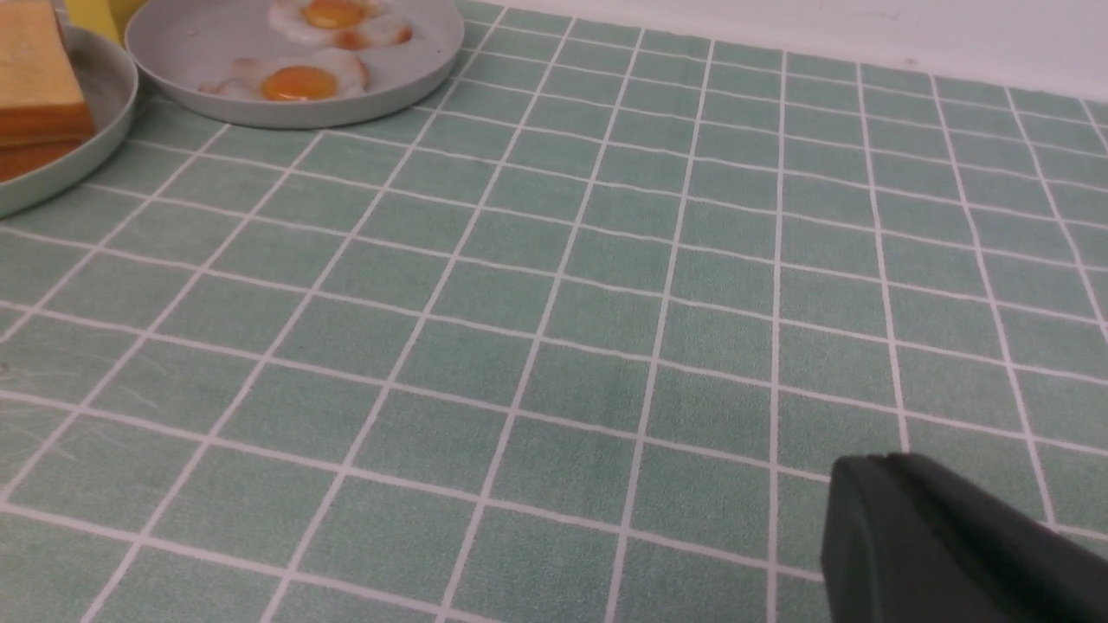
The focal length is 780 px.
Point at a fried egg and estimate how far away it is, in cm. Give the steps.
Pixel: (351, 33)
Opposite edges: (269, 24), (409, 24)
Size in the image = 409 - 269 = 140 px
True size ≈ 8.5 cm
Depth = focal length * true size / size in the image = 780 * 8.5 / 140 = 47.4 cm
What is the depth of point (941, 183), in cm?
42.9
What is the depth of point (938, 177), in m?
0.43
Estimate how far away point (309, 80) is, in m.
0.44
